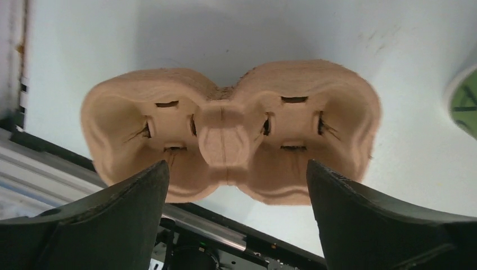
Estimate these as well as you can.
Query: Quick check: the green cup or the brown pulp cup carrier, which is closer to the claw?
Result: The brown pulp cup carrier.
